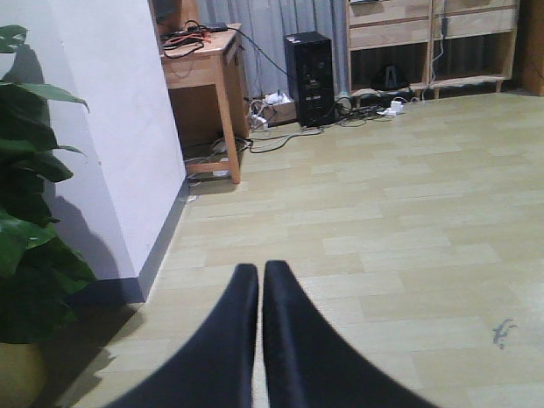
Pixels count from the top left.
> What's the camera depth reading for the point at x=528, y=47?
Roughly 3.19 metres from the viewpoint.
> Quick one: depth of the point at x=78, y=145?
1.30 metres.
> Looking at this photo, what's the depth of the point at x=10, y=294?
About 0.99 metres.
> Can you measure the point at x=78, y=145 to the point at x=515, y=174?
Estimated: 1.95 metres.
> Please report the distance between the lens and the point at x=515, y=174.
Estimated at 2.14 metres.
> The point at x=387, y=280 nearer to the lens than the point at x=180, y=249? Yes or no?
Yes.
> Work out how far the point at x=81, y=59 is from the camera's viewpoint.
Somewhere near 1.26 metres.
